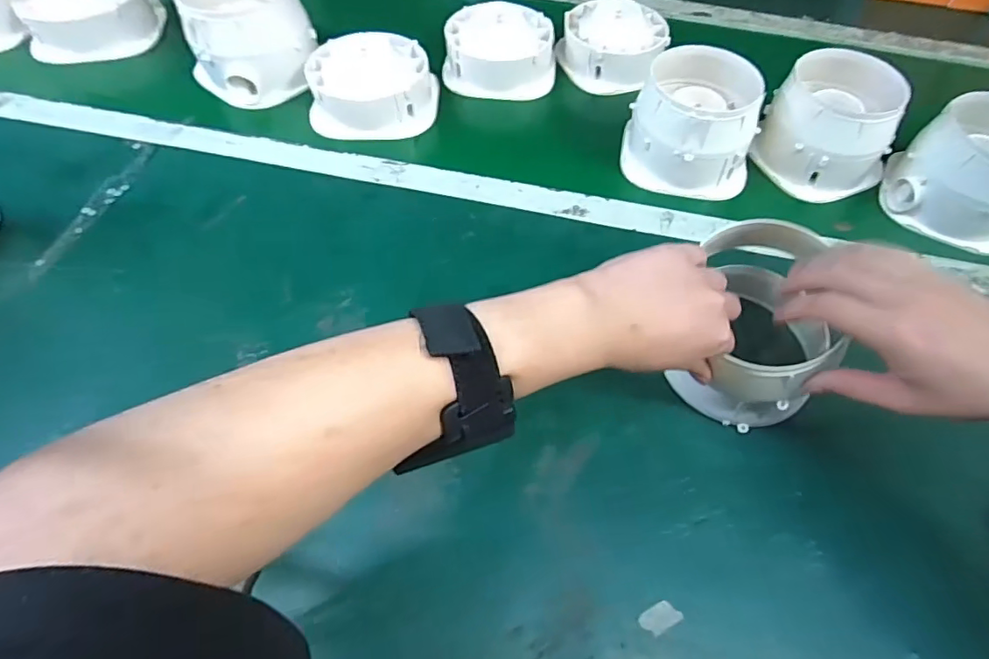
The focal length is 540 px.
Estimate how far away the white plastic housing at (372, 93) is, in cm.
60.1
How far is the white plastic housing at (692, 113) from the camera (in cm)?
57.1
